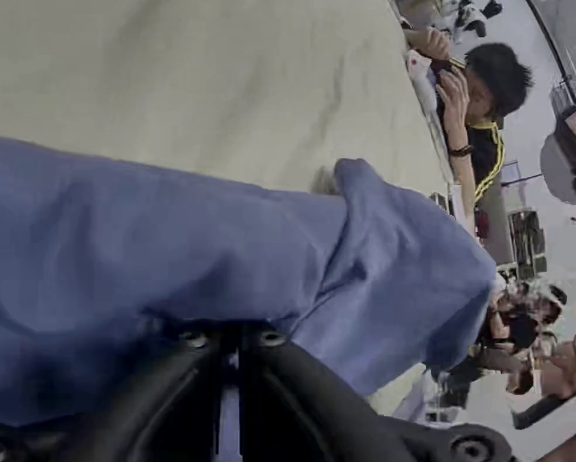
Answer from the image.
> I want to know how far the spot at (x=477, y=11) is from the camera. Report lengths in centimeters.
291.3 centimeters from the camera.
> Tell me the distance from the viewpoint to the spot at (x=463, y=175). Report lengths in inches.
29.7 inches or so.
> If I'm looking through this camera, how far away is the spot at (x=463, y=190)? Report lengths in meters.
0.755 meters or so.
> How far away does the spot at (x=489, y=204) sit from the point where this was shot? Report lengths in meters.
Roughly 3.243 meters from the viewpoint.
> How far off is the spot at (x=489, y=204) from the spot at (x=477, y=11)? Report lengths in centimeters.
~217.0 centimeters
